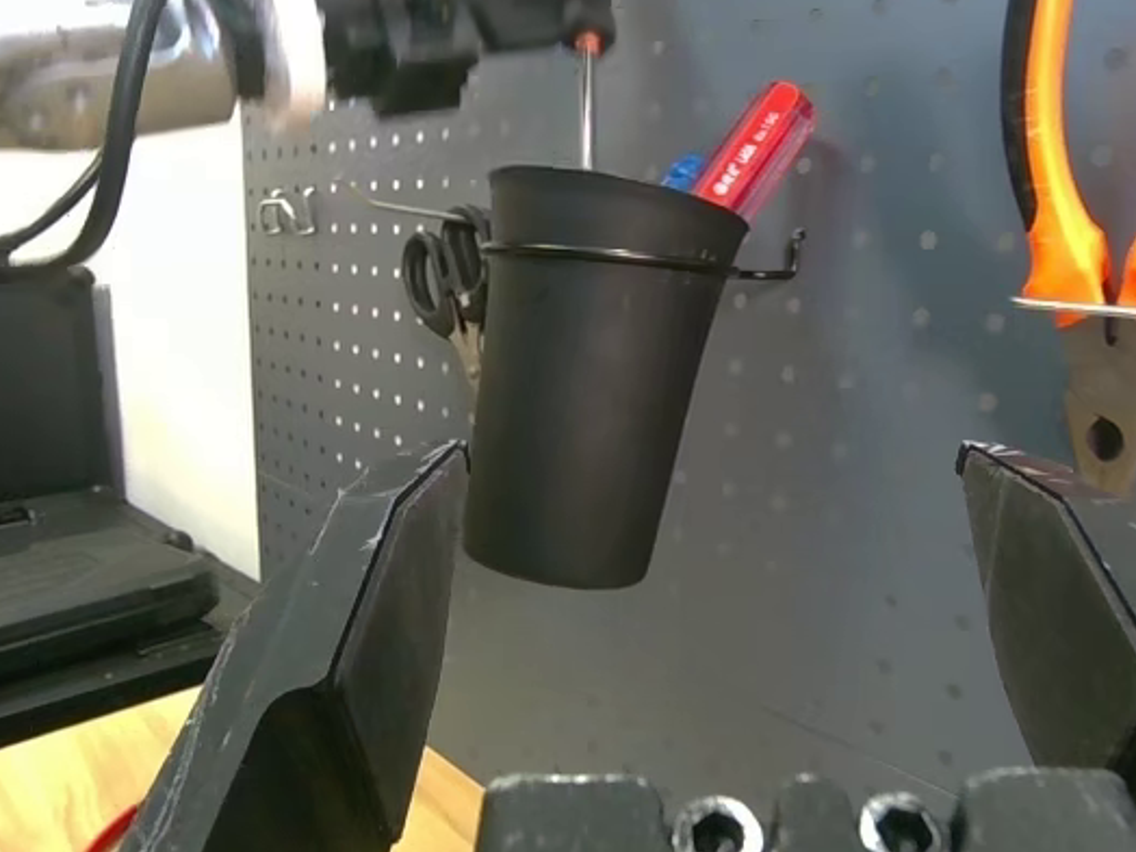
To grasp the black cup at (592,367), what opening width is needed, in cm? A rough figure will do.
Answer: Close to 6cm.
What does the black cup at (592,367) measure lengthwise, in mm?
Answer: About 119mm, I think.
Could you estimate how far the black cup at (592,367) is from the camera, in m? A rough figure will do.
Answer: Depth: 0.25m.
